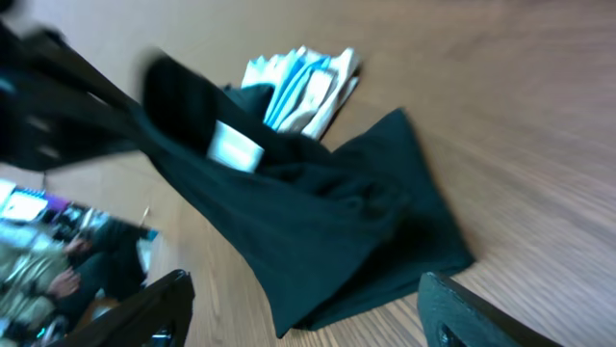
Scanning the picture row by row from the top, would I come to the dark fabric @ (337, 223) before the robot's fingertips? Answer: Yes.
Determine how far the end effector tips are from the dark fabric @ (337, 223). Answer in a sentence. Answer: Measured from the fingertips, the dark fabric @ (337, 223) is 4.2 inches away.
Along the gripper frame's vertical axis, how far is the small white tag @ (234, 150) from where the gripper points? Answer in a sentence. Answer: To bring the jaws onto the small white tag @ (234, 150) vertically in the wrist view, the gripper should travel 0.2 inches up.
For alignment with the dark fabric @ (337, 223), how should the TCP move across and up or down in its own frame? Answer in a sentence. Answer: The alignment correction needed for the dark fabric @ (337, 223) in the gripper's frame is 0.8 inches right and 1.6 inches down.
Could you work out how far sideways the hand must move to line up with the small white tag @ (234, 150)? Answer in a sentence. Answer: With respect to the gripper tips, the lateral displacement of the small white tag @ (234, 150) is 1.7 inches left.
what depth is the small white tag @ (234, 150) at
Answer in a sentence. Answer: The scene depth at the small white tag @ (234, 150) is 7.4 inches.
